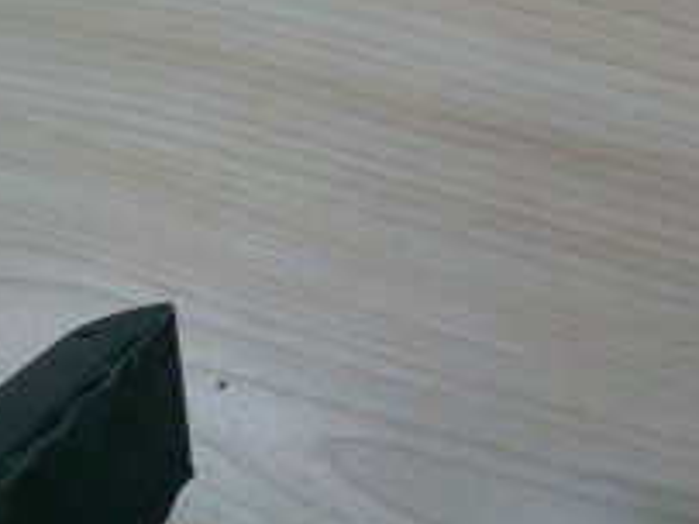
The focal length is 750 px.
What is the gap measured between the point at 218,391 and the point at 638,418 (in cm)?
7.4

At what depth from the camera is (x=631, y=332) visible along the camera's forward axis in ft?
0.434

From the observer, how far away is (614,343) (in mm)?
132

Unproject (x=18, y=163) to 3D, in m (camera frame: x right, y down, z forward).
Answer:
(-0.069, -0.021, 0.170)

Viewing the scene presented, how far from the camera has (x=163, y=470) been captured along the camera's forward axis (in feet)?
0.293

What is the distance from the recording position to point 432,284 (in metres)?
0.143

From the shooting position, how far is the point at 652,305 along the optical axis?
0.135 metres

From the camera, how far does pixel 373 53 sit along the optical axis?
178 millimetres

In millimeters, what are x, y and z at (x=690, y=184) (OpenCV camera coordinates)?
(71, -16, 148)

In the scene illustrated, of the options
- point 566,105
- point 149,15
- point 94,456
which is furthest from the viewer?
point 149,15

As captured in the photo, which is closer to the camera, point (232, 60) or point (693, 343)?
point (693, 343)

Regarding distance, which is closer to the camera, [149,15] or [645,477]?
[645,477]

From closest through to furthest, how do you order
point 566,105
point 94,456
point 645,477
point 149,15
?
point 94,456, point 645,477, point 566,105, point 149,15

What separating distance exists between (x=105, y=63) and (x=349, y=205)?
0.236ft

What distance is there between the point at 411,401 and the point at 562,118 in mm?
73

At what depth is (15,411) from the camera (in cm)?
7.0

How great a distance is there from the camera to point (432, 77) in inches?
6.77

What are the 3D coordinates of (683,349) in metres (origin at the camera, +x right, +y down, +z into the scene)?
(0.061, 0.016, 0.129)

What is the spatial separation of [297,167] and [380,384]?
0.053m

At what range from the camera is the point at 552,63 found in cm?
17.0

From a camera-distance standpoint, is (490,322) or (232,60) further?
(232,60)

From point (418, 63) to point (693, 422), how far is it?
0.100m

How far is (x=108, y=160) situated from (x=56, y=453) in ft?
0.361
